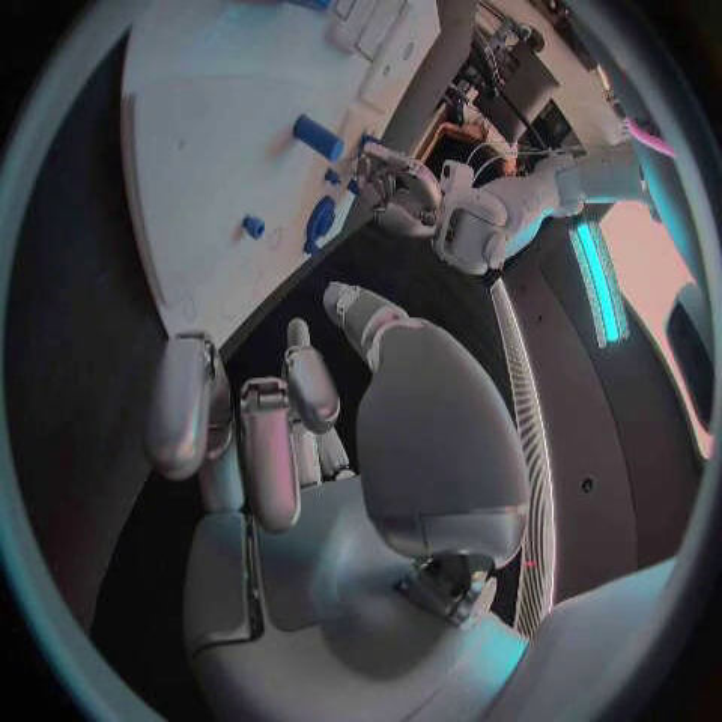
**Question:** What is the depth value of the spot at x=224, y=331? A rough figure will do. Spell it out.
**Answer:** Twenty-one centimetres

**Question:** Judging from the image, how far is the spot at x=271, y=206 from the spot at x=227, y=185? A rough figure will do. Spell it out.
**Answer:** Seven centimetres

**Question:** Given the spot at x=271, y=206 and the spot at x=184, y=251, return the one closer to the camera.
**Answer:** The spot at x=184, y=251

**Question:** Tell me which of the spot at x=297, y=145 and the spot at x=227, y=185 sits nearer to the lens.
**Answer:** The spot at x=227, y=185

**Question:** Give me the depth of the spot at x=239, y=286. A rough figure will do. Spell it out.
**Answer:** Nineteen centimetres

**Question:** Tell me how far it is between the spot at x=224, y=331 and the spot at x=184, y=251. A rough figure will do. Spell it out.
**Answer:** Thirteen centimetres

**Question:** What is the distance between the camera and the spot at x=291, y=202? A rough figure will do. Spell it out.
**Answer:** Nineteen centimetres

